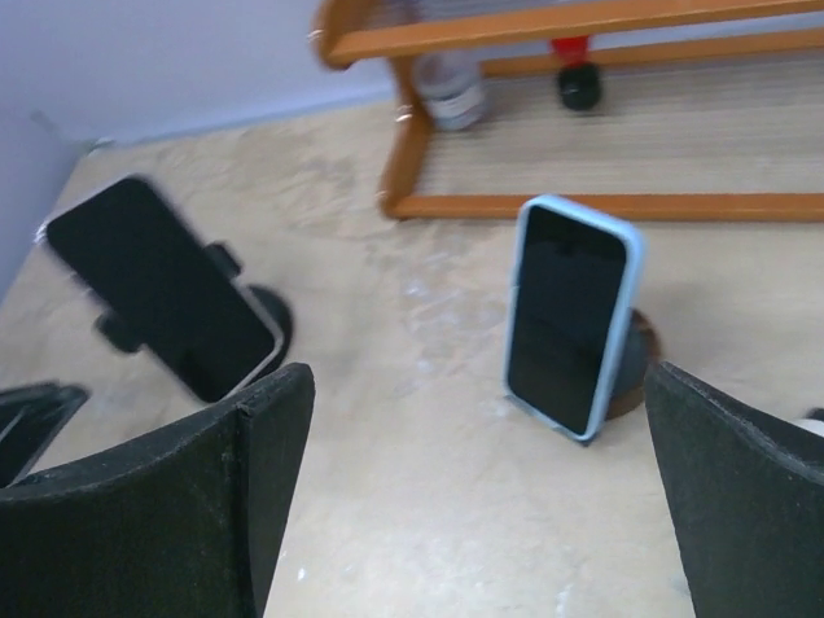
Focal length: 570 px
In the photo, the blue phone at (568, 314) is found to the right of the gripper.
